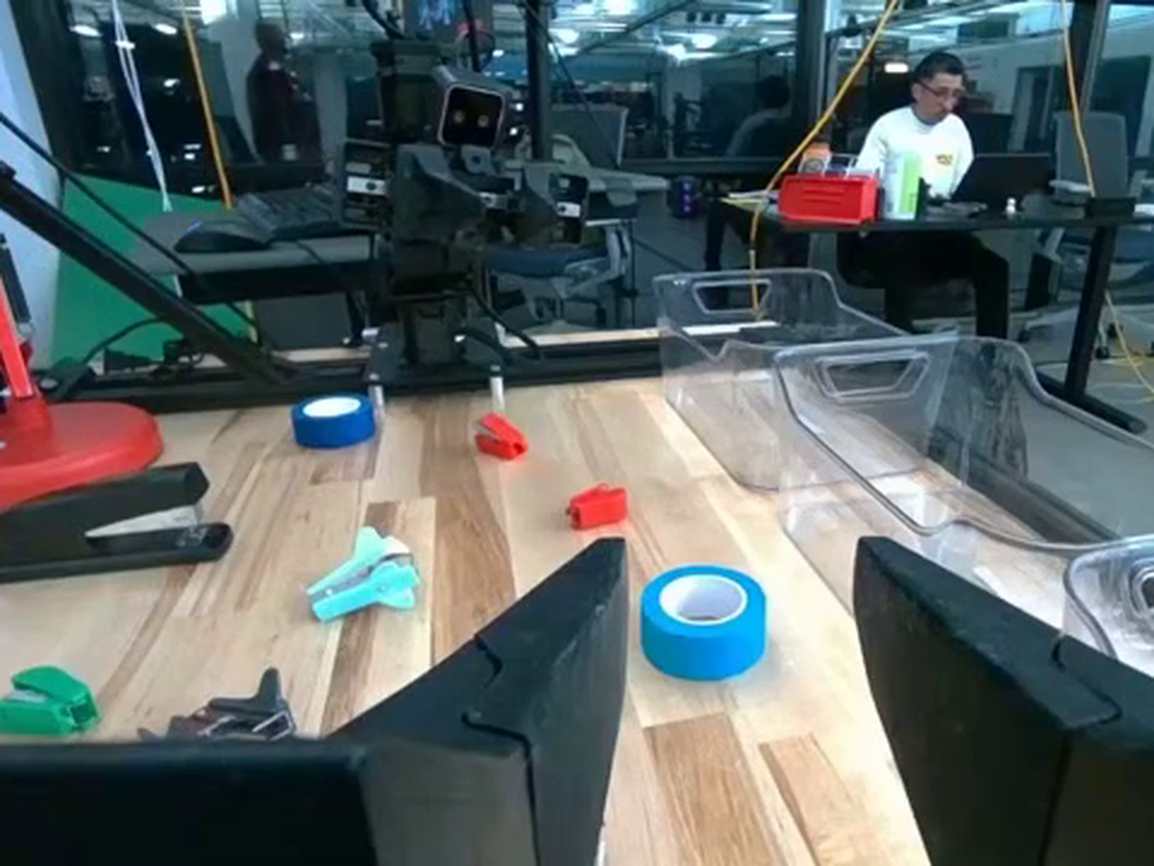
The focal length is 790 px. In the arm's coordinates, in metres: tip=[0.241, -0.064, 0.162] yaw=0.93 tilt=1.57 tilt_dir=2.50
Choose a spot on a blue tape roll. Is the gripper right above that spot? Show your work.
Blue tape roll: at (703, 600)
Spot straight below the gripper: below the picture
Gap right in the picture ≈ 0.003 m
Gap up in the picture ≈ 0.237 m
Picture right, in the arm's axes = (cos(yaw), sin(yaw)) = (cos(0.93), sin(0.93)) = (0.598, 0.802)
Picture up, in the arm's axes = (-sin(yaw), cos(yaw)) = (-0.802, 0.598)
Move = gap right · picture right + gap up · picture up = 0.003 · (0.598, 0.802) + 0.237 · (-0.802, 0.598) = (-0.188, 0.144) m
Goal = tip + move = (0.241, -0.064) + (-0.188, 0.144) = (0.053, 0.080) m
Length of the move = √((-0.188)² + 0.144²) = 0.237 m
Lined up (within 0.02 m)? 0.237 ≥ 0.02, so no
